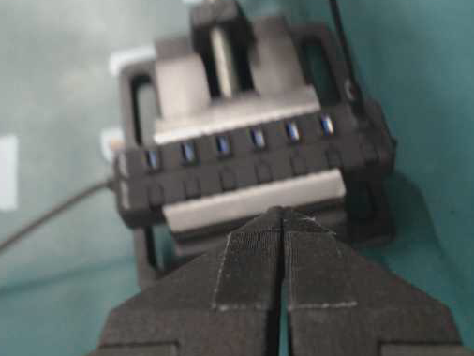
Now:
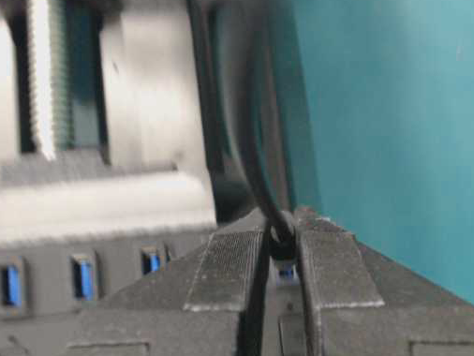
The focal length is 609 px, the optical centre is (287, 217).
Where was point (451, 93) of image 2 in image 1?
[451, 53]
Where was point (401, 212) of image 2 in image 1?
[431, 119]
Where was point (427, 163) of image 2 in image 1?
[443, 92]
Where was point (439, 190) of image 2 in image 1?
[454, 105]
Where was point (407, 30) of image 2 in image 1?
[416, 26]
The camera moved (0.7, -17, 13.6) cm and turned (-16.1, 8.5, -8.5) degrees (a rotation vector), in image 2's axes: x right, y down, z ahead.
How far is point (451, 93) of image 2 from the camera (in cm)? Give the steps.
Same point in image 1: (451, 53)
Lens distortion: small
Corrected for the turn = (451, 53) rotated by (16.1, -8.5, 8.5) degrees = (408, -118)
Parallax in y = -118 - 93 = -211 px
Pixels from centre = -118 - 217 = -335 px
Depth = (focal length × move down - pixels from centre × move ahead) / parallax = (609 × (-17) - (-335) × 13.6) / (-211) = (-10353 - (-4556)) / (-211) = -5797 / (-211) = 27.5 cm
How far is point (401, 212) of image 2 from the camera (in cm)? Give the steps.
Same point in image 1: (431, 119)
Lens distortion: small
Corrected for the turn = (431, 119) rotated by (16.1, -8.5, 8.5) degrees = (373, -46)
Parallax in y = -46 - 212 = -258 px
Pixels from centre = -46 - 217 = -263 px
Depth = (focal length × move down - pixels from centre × move ahead) / parallax = (609 × (-17) - (-263) × 13.6) / (-258) = (-10353 - (-3576.8)) / (-258) = -6776.2 / (-258) = 26.3 cm
